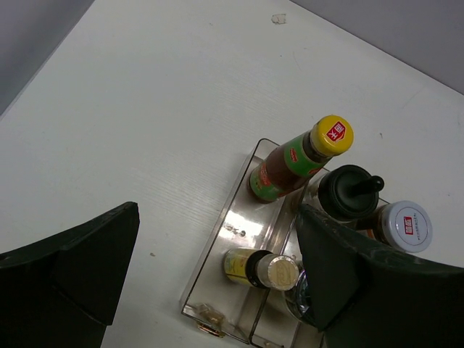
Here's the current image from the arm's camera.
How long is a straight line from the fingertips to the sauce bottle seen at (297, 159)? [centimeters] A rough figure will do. 14
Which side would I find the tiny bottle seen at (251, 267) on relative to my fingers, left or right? right
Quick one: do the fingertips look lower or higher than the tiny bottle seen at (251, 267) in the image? higher
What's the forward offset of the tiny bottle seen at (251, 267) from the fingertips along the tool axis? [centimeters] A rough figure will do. 2
